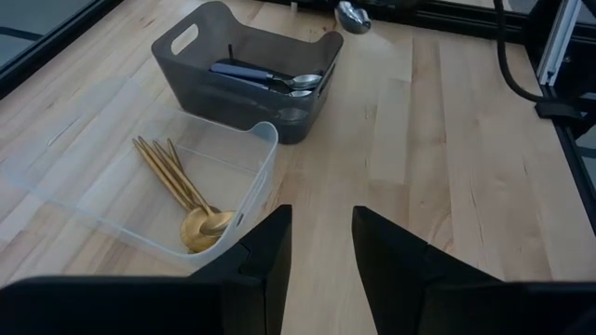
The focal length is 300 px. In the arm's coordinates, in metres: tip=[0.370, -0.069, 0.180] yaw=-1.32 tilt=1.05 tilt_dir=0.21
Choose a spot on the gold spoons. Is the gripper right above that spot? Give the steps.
Gold spoons: pixel (190, 201)
Going straight down, the gripper lands at: (296, 332)
Offset right in the image: about -0.105 m
Offset up in the image: about 0.106 m
Image right, in the arm's axes = (cos(yaw), sin(yaw)) = (cos(-1.32), sin(-1.32)) = (0.248, -0.969)
Image up, in the arm's axes = (-sin(yaw), cos(yaw)) = (0.969, 0.248)
Move = offset right * image right + offset up * image up = -0.105 * (0.248, -0.969) + 0.106 * (0.969, 0.248) = (0.077, 0.128) m
Target = tip + move = (0.370, -0.069) + (0.077, 0.128) = (0.447, 0.059) m
Length of the move = sqrt(0.077^2 + 0.128^2) = 0.149 m
Lined up (within 0.02 m)? 0.149 >= 0.02, so no
